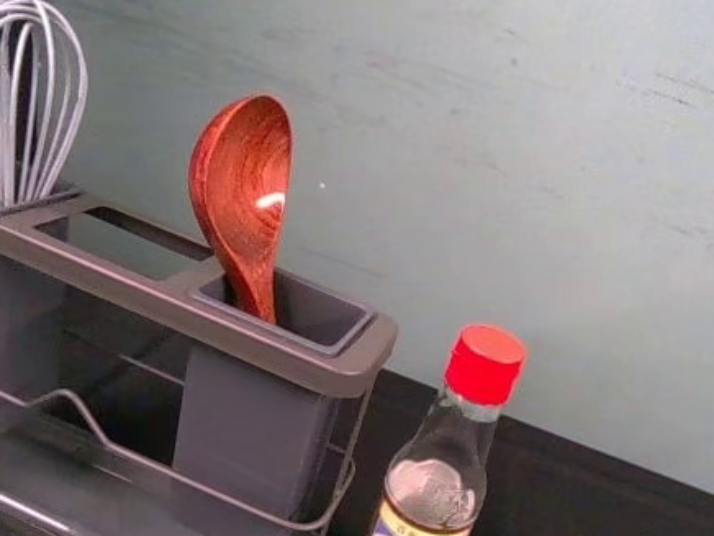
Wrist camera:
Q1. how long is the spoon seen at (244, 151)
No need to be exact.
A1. around 7 centimeters

